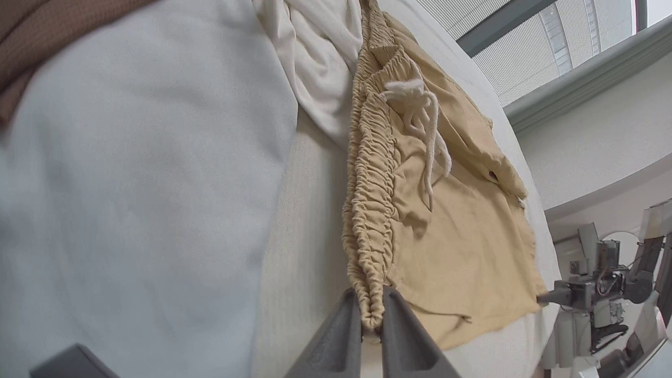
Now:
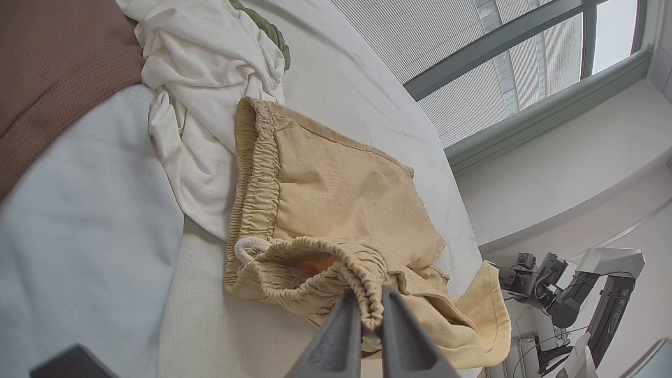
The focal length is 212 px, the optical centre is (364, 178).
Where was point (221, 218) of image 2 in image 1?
[337, 119]
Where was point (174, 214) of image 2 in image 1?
[288, 99]
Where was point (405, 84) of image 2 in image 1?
[457, 41]
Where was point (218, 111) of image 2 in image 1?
[327, 9]
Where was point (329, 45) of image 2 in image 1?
out of view
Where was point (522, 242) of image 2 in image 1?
[585, 209]
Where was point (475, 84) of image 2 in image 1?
[526, 39]
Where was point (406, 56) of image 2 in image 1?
[451, 14]
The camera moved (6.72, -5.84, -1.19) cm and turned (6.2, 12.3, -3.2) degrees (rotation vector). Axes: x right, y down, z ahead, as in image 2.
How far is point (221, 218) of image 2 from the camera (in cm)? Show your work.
Match in image 1: (337, 119)
Lens distortion: too large to triangulate
Depth by eye ≈ 14.9 cm
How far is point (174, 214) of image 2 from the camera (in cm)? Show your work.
Match in image 1: (288, 99)
Lens distortion: too large to triangulate
Depth by eye ≈ 11.2 cm
